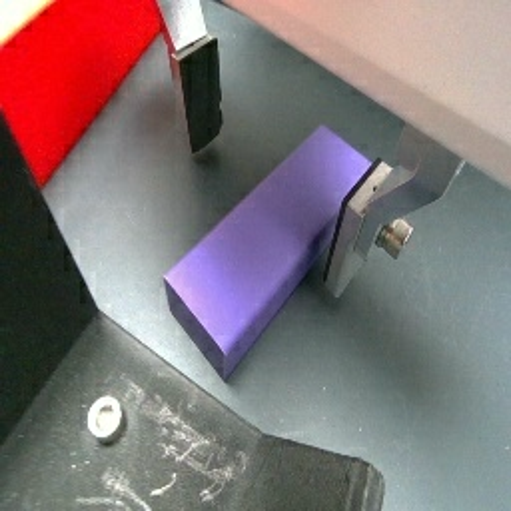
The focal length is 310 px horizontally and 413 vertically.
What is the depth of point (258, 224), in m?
0.126
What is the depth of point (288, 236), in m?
0.124
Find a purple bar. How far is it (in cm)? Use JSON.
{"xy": [228, 288], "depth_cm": 11.1}
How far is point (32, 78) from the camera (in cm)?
13.5
